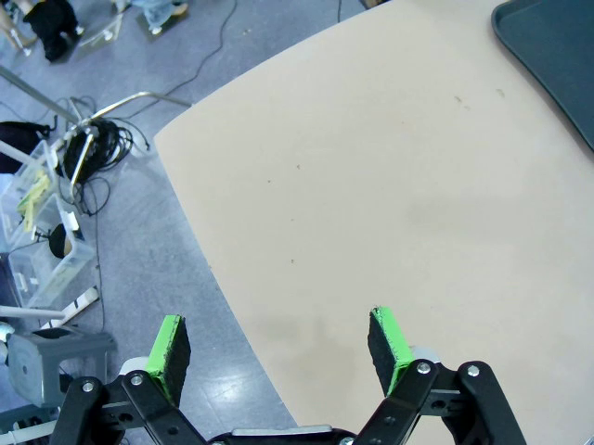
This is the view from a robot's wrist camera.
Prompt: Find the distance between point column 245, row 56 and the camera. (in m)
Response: 1.469

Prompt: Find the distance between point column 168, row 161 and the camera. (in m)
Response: 0.382

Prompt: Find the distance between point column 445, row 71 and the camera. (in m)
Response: 0.328

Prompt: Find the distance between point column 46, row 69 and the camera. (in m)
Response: 1.930

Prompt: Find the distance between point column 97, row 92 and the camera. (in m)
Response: 1.686

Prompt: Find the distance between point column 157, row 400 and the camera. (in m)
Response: 0.083

